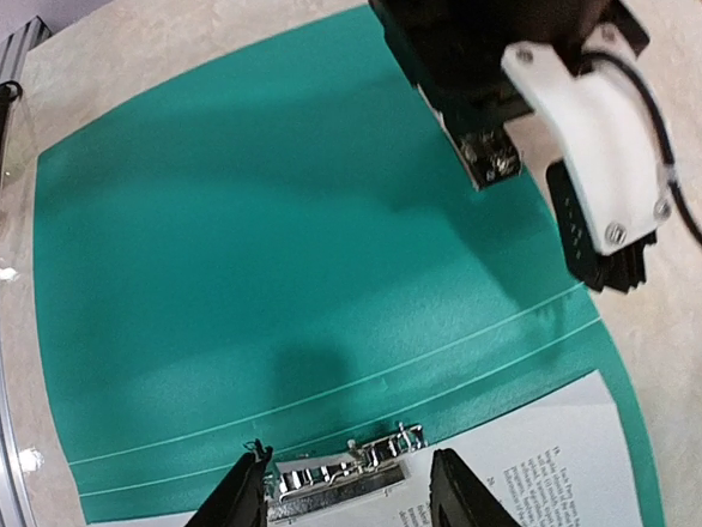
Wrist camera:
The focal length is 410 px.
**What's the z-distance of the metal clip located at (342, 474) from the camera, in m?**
It's about 0.177 m away.

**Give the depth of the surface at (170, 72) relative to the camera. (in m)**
Estimated at 0.263 m.

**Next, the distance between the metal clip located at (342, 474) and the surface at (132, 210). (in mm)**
About 197 mm.

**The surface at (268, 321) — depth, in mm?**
204 mm, roughly.

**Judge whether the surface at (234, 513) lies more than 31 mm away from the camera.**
yes

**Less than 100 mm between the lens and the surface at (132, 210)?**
no

